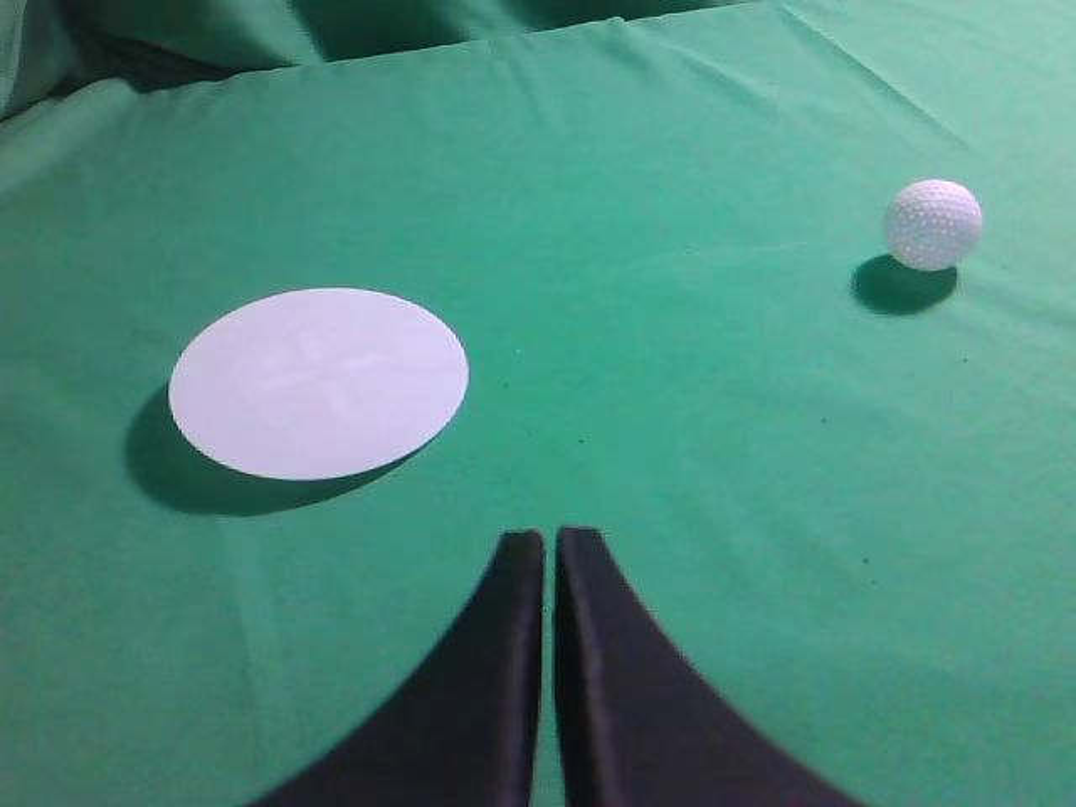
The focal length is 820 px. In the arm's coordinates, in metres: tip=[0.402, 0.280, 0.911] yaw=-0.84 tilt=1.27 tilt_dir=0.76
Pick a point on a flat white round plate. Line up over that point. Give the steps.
Flat white round plate: pixel (321, 379)
Spot straight below the gripper: below the image
Error right in the image ~ -0.102 m
Error up in the image ~ 0.193 m
Image right, in the arm's axes = (cos(yaw), sin(yaw)) = (cos(-0.84), sin(-0.84)) = (0.667, -0.745)
Image up, in the arm's axes = (-sin(yaw), cos(yaw)) = (0.745, 0.667)
Move = error right * image right + error up * image up = -0.102 * (0.667, -0.745) + 0.193 * (0.745, 0.667) = (0.076, 0.205) m
Goal = tip + move = (0.402, 0.280) + (0.076, 0.205) = (0.478, 0.485) m
Distance to move = sqrt(0.076**2 + 0.205**2) = 0.219 m
Already lined up (within 0.02 m)? 0.219 >= 0.02, so no
